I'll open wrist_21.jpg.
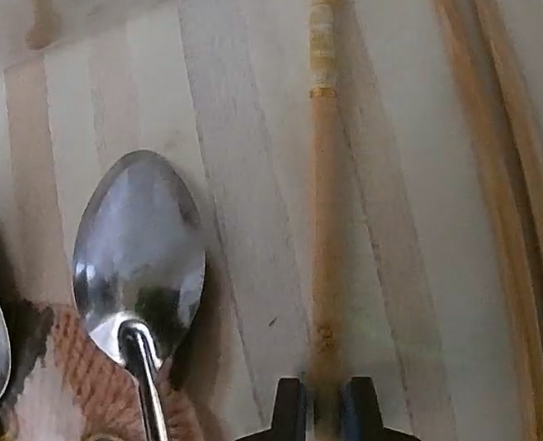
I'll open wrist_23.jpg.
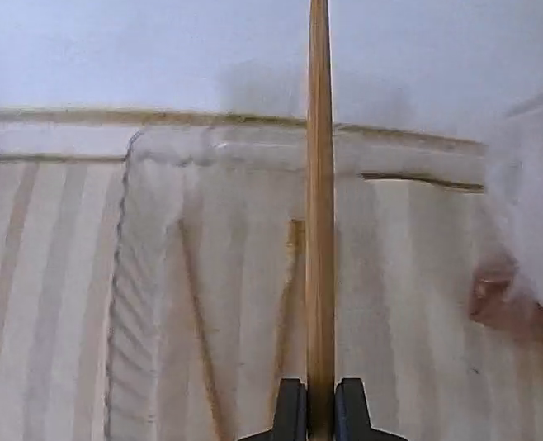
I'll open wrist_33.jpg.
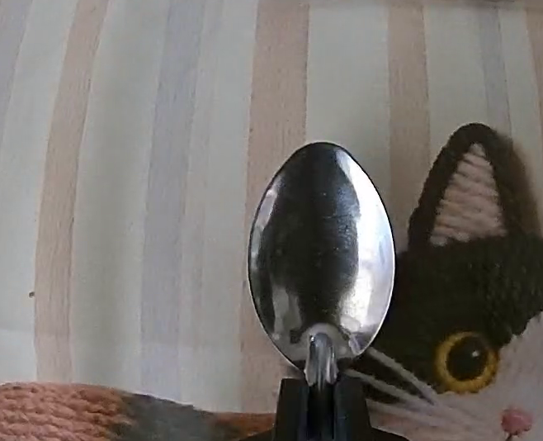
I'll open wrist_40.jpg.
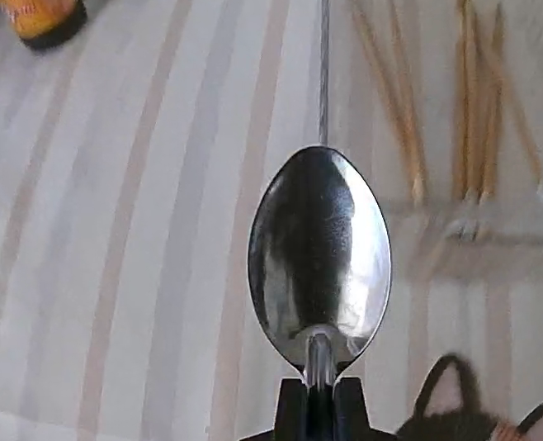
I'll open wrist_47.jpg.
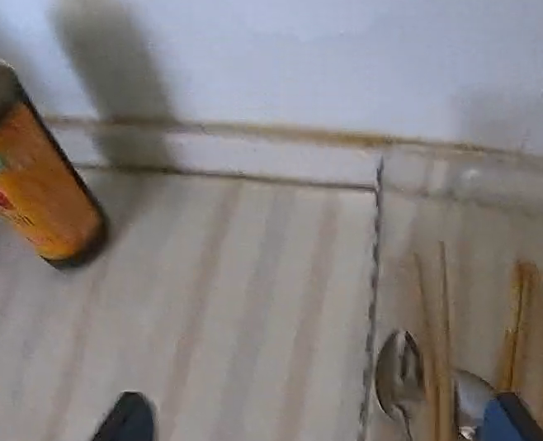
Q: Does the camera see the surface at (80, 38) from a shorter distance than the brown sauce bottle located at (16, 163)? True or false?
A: False
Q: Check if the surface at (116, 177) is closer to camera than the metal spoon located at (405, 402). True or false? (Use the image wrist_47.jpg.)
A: False
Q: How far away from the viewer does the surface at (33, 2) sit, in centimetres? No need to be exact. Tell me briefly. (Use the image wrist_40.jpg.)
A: It's 33 centimetres away.
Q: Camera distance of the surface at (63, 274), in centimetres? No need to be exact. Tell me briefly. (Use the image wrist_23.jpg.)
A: It's roughly 35 centimetres from the lens.
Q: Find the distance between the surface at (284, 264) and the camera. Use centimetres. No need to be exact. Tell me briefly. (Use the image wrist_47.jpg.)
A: 35 centimetres.
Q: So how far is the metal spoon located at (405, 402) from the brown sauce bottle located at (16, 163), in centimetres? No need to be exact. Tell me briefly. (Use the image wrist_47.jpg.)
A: Around 28 centimetres, point to point.
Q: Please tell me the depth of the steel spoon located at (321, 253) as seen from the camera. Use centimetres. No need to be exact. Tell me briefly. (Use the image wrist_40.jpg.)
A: 12 centimetres.
